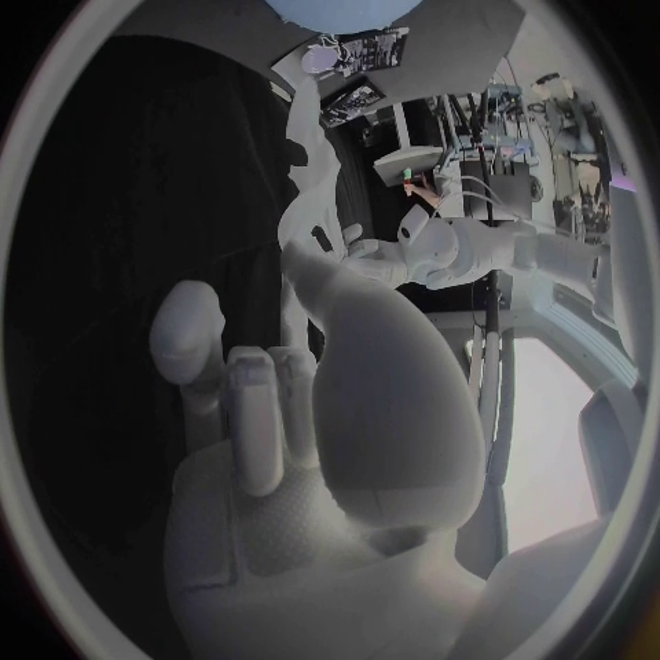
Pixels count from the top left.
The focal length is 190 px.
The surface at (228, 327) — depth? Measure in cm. 55.9 centimeters
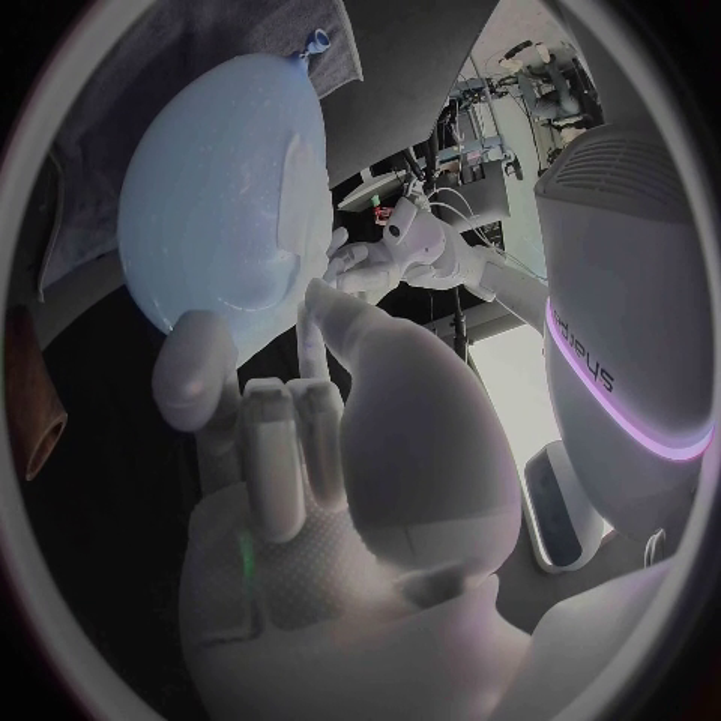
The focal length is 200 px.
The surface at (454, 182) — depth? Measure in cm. 103.9 centimeters
